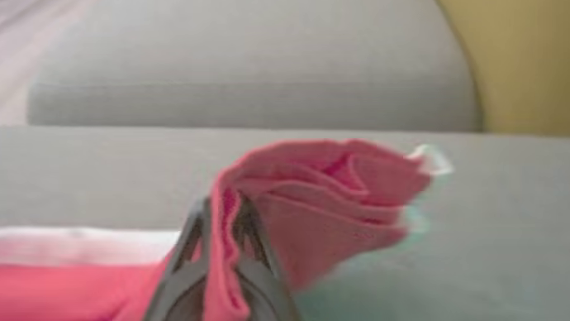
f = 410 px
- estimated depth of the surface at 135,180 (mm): 260
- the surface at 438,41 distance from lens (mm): 498
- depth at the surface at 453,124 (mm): 469
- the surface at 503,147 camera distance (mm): 297
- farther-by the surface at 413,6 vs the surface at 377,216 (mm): 410
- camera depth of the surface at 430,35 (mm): 506
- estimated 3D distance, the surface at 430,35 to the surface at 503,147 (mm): 250
